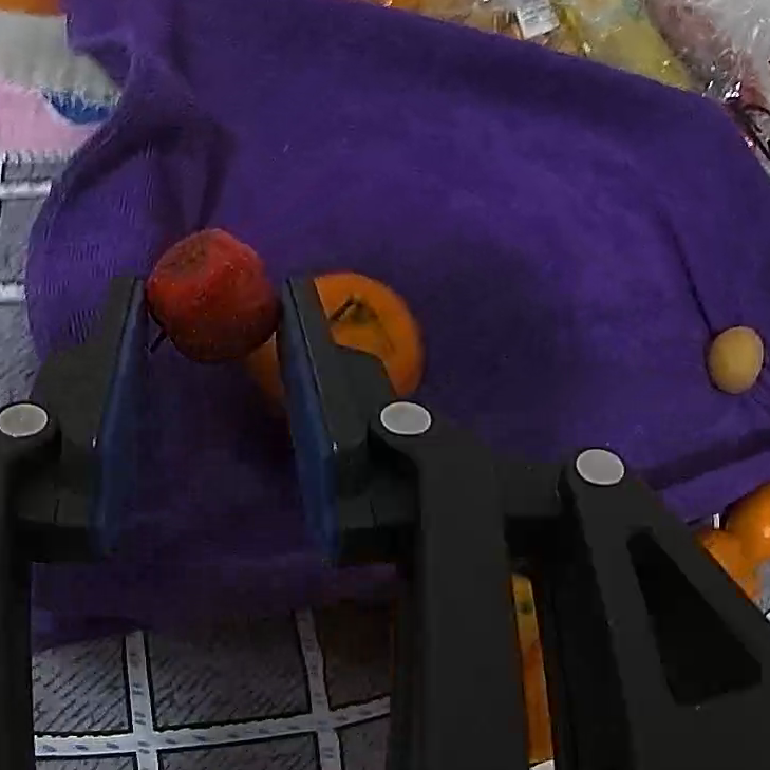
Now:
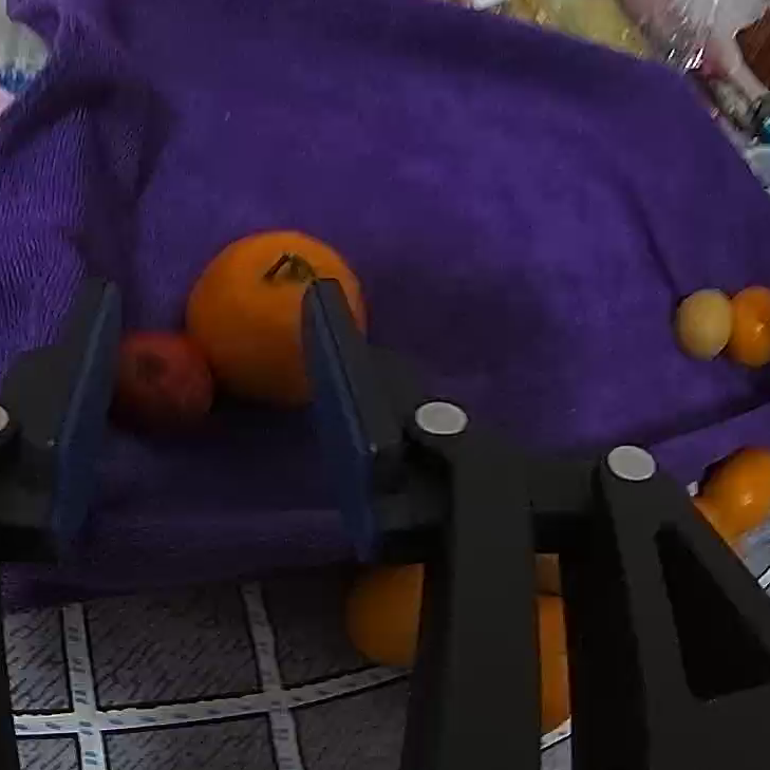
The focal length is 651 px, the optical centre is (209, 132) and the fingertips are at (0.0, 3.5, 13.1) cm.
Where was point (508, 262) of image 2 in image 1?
[550, 297]
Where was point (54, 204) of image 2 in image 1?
[122, 243]
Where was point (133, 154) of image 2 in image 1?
[197, 192]
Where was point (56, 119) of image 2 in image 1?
[125, 159]
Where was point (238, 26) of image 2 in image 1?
[295, 60]
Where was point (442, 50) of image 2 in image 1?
[490, 82]
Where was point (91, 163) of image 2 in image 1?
[157, 202]
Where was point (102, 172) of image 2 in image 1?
[168, 211]
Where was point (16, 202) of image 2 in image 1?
[85, 241]
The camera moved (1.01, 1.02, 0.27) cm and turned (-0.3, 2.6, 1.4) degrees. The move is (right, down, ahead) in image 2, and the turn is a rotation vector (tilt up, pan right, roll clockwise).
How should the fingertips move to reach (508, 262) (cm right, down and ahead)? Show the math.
Match in image 1: (550, 297)
Lens distortion: too large to triangulate
Estimated depth ≈ 21.4 cm
Right of the camera ≈ 10.8 cm
Down from the camera ≈ 4.7 cm
Offset = (right, down, depth) − fingertips = (10.8, 4.7, 21.4) − (0.0, 3.5, 13.1) = (10.8, 1.2, 8.3) cm
Would closing now pinch that exact spot? no
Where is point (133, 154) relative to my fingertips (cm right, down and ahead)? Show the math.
Match in image 1: (197, 192)
Lens distortion: small
Corrected for the turn = (197, 192) rotated by (0.3, -2.6, -1.4) degrees = (169, 189)
Disparity in x = 169 − 133 = 36 px
Pixels from centre = 169 − 209 = -40 px
Depth = (focal length × move right − pixels from centre × move ahead) ÷ disparity = (651 × 1.01 − (-40) × 0.27) ÷ 36 = (657.51 − (-10.8)) ÷ 36 = 668.31 ÷ 36 = 18.6 cm
Right of the camera = (x − centre x) × depth ÷ focal length = (133 − 209) × 18.6 ÷ 651 = -2.2 cm
Down from the camera = (y − centre y) × depth ÷ focal length = (154 − 132) × 18.6 ÷ 651 = 0.6 cm
Offset = (right, down, depth) − fingertips = (-2.2, 0.6, 18.6) − (0.0, 3.5, 13.1) = (-2.2, -2.9, 5.5) cm
Would closing now pinch that exact spot? no
